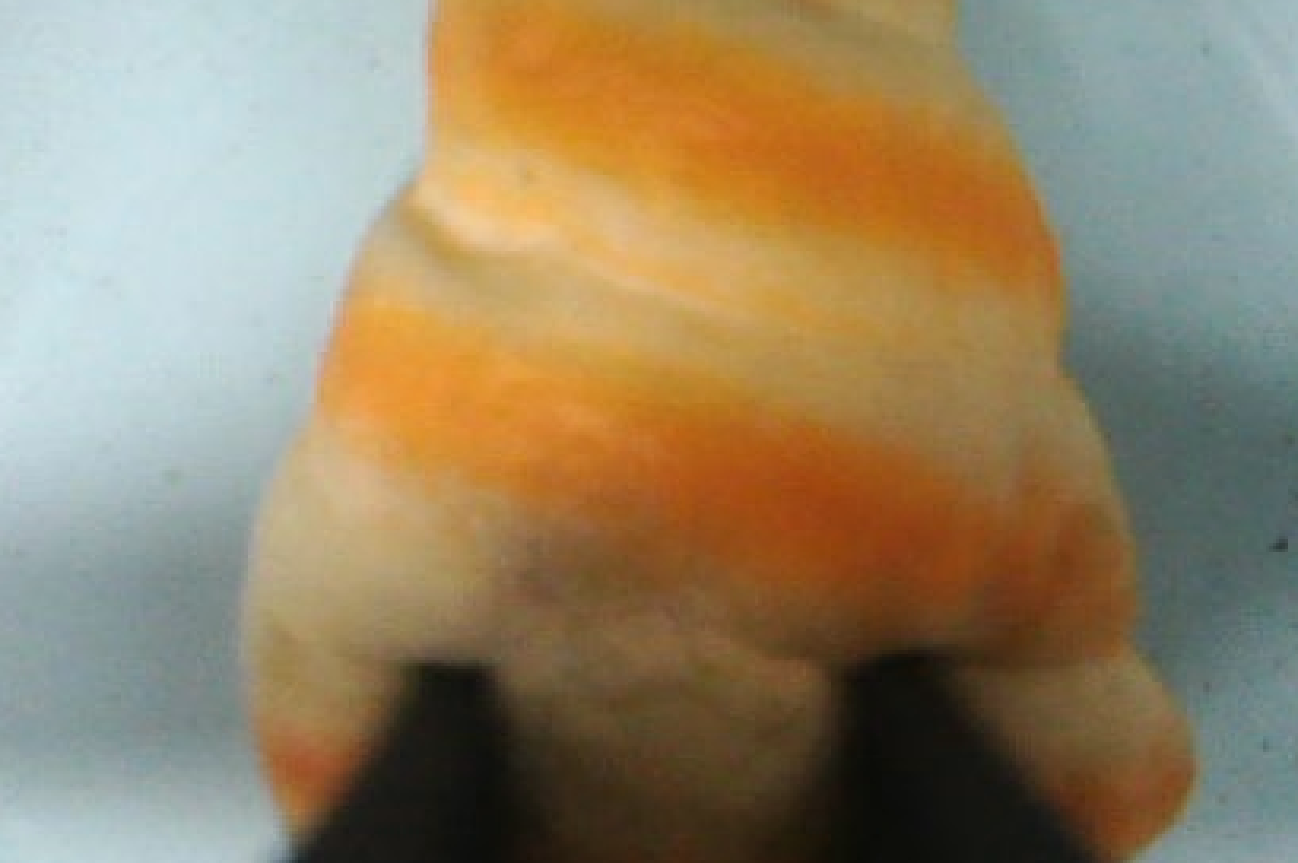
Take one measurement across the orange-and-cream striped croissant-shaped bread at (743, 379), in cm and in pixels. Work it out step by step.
Real span ≈ 6.1 cm
Edges: (266, 510), (1062, 292)
Span in the image = √((1062 - 266)² + (510 - 292)²) = 825 px
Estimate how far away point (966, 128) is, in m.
0.113
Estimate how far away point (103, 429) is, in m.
0.136
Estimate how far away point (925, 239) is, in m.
0.107
